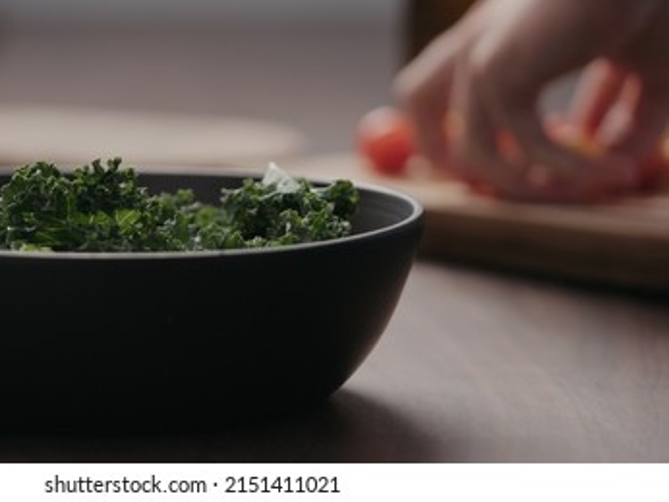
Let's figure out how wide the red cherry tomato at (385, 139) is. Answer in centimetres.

2.6

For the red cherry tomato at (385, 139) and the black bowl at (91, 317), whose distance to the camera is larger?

red cherry tomato

